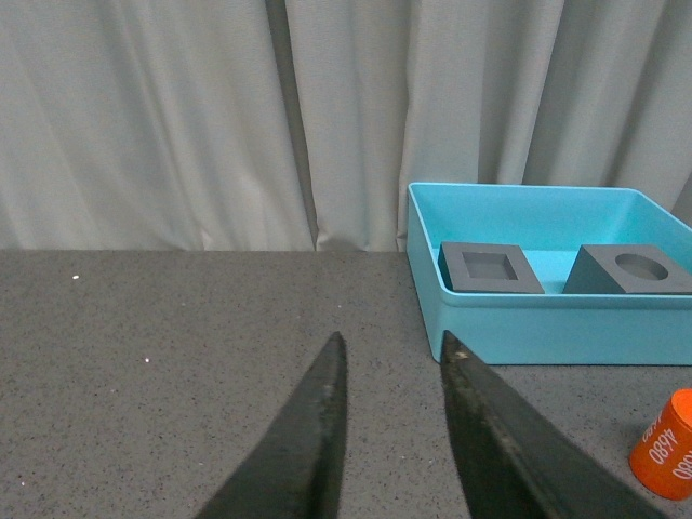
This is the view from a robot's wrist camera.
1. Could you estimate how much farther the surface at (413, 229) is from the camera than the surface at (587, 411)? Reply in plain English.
Something like 14.3 cm.
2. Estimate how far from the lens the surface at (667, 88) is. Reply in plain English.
It's 55.0 cm away.
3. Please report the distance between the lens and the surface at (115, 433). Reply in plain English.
Somewhere near 37.8 cm.
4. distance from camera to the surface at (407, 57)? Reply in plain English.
Estimated at 50.4 cm.
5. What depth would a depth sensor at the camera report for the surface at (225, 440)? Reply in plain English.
Roughly 37.6 cm from the viewpoint.
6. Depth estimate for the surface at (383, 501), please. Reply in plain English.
Somewhere near 33.5 cm.
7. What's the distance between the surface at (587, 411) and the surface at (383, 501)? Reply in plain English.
It comes to 22.0 cm.
